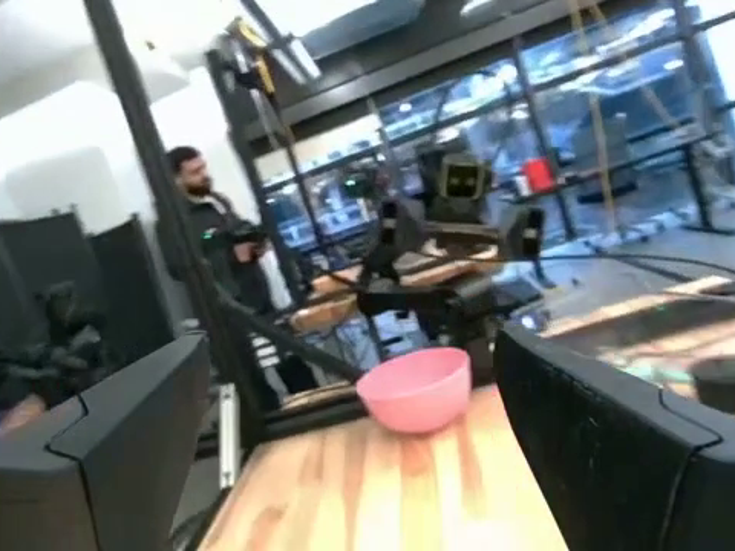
Width-wise, the pink bowl comes in at 13.0 centimeters.
The range from the camera to the pink bowl is 58.9 centimeters.
